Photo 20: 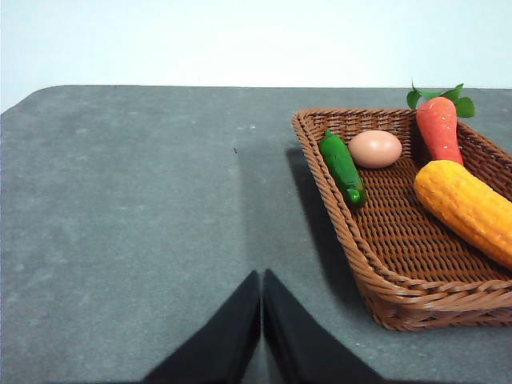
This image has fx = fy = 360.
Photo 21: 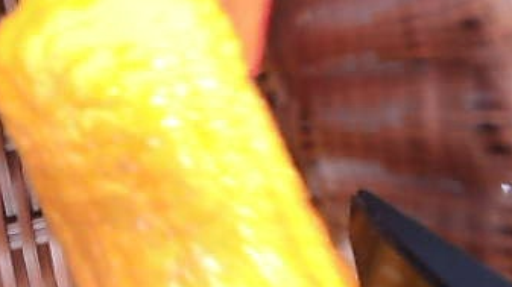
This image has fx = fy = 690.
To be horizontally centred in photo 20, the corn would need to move left.
